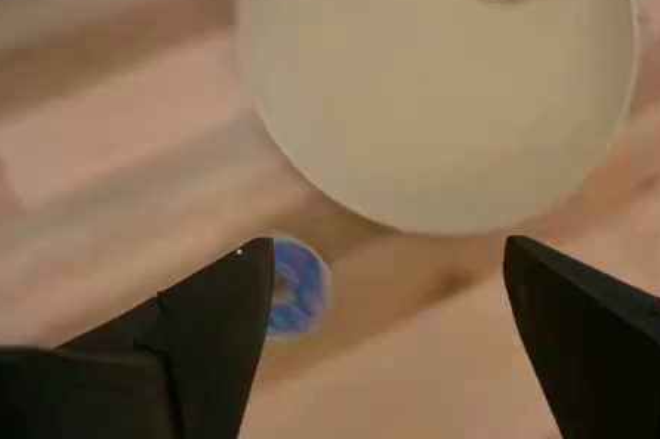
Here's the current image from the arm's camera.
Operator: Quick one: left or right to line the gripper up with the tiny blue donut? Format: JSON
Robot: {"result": "left"}
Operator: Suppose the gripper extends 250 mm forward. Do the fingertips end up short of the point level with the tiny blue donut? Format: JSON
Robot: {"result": false}
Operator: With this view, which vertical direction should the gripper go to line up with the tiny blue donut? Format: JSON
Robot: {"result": "down"}
